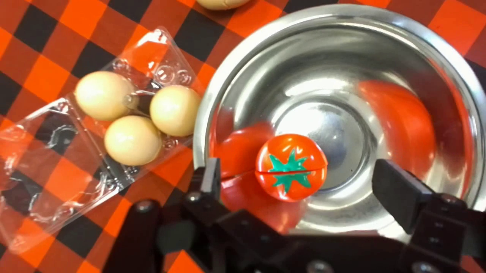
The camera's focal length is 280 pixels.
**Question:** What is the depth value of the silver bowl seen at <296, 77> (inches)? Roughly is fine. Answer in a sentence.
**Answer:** Measured from the camera, the silver bowl seen at <296, 77> is 9 in away.

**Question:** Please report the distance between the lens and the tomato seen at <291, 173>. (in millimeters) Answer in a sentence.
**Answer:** The depth of the tomato seen at <291, 173> is 201 mm.

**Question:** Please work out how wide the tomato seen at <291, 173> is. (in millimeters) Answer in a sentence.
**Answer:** The estimated width of the tomato seen at <291, 173> is 51 mm.

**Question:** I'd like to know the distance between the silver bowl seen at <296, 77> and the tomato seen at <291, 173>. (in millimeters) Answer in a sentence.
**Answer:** The actual distance between the silver bowl seen at <296, 77> and the tomato seen at <291, 173> is close to 85 mm.

